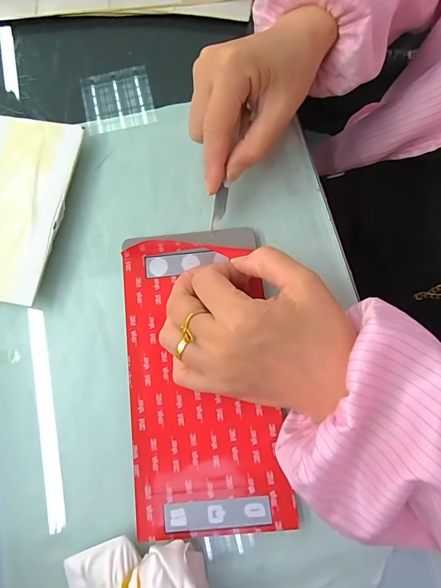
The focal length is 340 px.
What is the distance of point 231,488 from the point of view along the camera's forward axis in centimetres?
22.7

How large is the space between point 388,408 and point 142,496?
0.510 ft

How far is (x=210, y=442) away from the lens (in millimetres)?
230

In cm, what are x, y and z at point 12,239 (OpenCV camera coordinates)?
(-15.7, -4.2, 23.1)

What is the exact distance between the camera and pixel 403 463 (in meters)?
0.182

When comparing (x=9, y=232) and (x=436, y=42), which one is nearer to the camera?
(x=9, y=232)

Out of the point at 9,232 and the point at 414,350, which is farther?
the point at 9,232

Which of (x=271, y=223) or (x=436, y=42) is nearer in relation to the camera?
(x=271, y=223)

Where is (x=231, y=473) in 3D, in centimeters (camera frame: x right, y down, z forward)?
(0.4, 11.3, 22.8)

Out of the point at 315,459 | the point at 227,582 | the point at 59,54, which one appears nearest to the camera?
the point at 315,459

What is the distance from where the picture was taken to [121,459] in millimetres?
225

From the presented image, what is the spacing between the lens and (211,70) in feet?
0.684

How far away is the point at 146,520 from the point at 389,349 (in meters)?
0.177

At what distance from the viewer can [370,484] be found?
19.5cm

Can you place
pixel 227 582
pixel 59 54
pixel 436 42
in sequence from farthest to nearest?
1. pixel 436 42
2. pixel 59 54
3. pixel 227 582

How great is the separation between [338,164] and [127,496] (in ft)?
1.179

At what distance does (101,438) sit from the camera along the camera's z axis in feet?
0.747

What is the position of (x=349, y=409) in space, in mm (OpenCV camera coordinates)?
(58, 53, 175)

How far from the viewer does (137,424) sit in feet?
0.749

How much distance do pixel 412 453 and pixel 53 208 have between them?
266 millimetres

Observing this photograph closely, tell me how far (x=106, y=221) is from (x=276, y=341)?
0.531 ft

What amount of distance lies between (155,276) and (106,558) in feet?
0.586

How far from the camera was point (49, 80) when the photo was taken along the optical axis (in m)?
0.267
